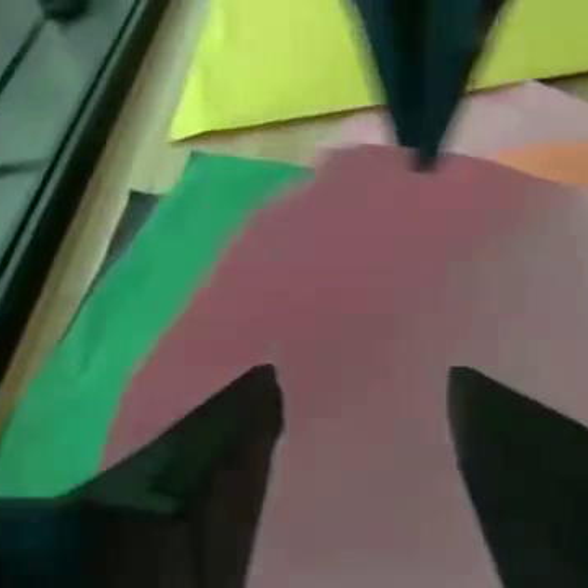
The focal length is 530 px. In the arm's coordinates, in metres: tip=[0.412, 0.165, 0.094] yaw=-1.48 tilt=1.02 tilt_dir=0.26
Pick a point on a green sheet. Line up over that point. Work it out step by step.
Green sheet: at (44, 459)
Spot straight below the gripper: (420, 513)
Gap right in the picture: about -0.160 m
Gap up in the picture: about 0.031 m
Picture right, in the arm's axes = (cos(yaw), sin(yaw)) = (cos(-1.48), sin(-1.48)) = (0.091, -0.996)
Picture up, in the arm's axes = (-sin(yaw), cos(yaw)) = (0.996, 0.091)
Move = gap right * picture right + gap up * picture up = -0.160 * (0.091, -0.996) + 0.031 * (0.996, 0.091) = (0.016, 0.162) m
New position = tip + move = (0.412, 0.165) + (0.016, 0.162) = (0.428, 0.327) m
Distance to move = sqrt(0.016^2 + 0.162^2) = 0.163 m
Lined up to begin with (within 0.02 m)? 0.163 >= 0.02, so no
